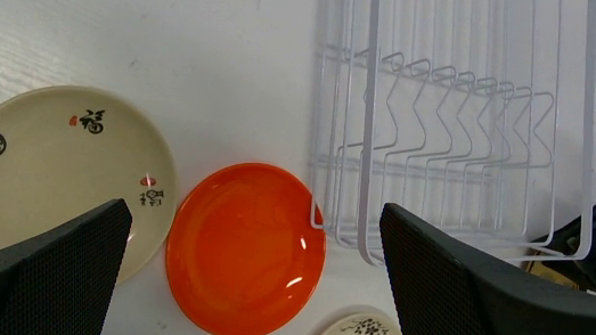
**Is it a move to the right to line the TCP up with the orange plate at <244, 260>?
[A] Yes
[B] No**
B

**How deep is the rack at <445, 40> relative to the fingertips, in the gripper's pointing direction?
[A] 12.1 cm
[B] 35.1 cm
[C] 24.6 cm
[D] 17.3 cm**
B

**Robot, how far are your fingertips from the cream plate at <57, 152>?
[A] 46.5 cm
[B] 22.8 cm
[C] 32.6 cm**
B

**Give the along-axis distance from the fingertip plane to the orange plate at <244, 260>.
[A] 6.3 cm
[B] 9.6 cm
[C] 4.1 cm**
B

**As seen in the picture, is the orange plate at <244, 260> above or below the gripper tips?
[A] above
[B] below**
B

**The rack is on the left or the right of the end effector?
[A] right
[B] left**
A

